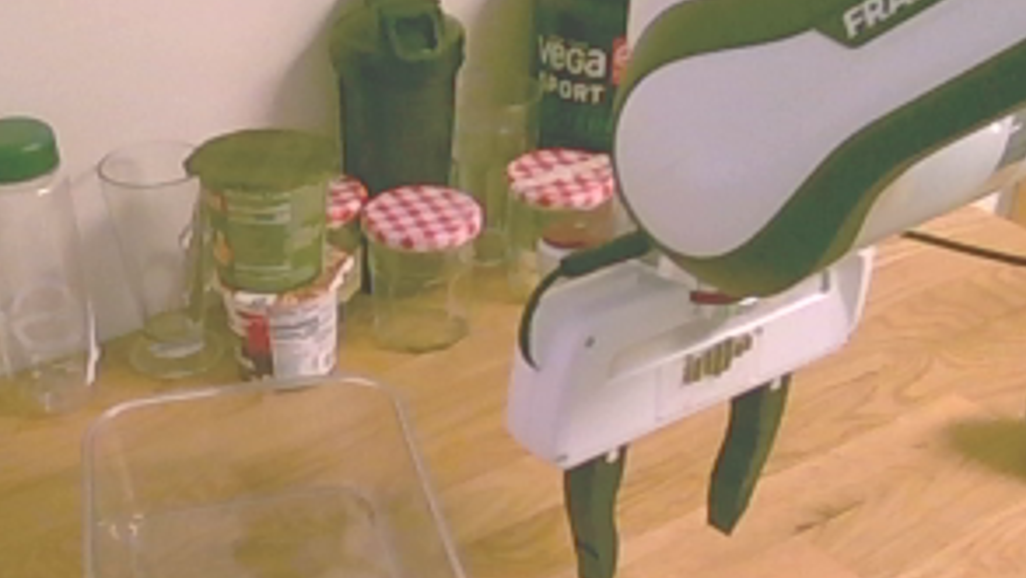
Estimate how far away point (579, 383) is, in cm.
58.4
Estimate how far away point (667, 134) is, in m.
0.439
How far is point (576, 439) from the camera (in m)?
0.601
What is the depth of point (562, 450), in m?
0.600
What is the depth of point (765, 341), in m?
0.643
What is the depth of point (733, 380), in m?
0.643
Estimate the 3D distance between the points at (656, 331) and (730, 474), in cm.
14.1
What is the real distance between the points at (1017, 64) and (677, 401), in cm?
27.7
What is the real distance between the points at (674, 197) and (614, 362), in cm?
15.6
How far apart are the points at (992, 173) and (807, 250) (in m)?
0.090
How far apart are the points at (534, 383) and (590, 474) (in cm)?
7.2
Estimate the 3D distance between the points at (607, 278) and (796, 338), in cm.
12.7
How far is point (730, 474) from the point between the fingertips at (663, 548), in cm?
5.1
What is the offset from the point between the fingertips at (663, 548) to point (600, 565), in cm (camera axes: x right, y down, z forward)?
-3.9, 0.7, -3.5
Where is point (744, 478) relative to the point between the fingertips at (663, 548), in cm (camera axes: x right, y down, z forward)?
3.8, -3.6, -1.1
